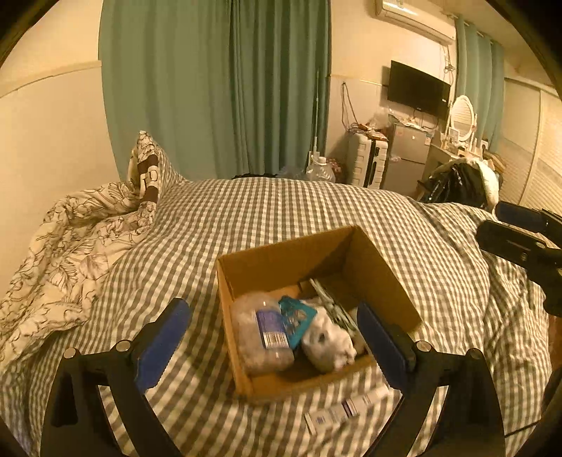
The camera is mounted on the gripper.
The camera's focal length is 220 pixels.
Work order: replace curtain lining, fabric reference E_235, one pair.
What distance separates the white tube seen at (348, 408) from pixel (103, 312) in inches?
=> 16.8
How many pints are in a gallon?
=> There are eight pints in a gallon.
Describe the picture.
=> An open cardboard box with a few packaged items inside sits on a checked bedspread between robot grippers, in a bedroom with green curtains.
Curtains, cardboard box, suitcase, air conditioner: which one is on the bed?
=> Box
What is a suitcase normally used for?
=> It is used to carry clothes and belongings when travelling.
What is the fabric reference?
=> E_235
Estimate depth: the white tube seen at (348, 408). I need it in inches.
=> 8.1
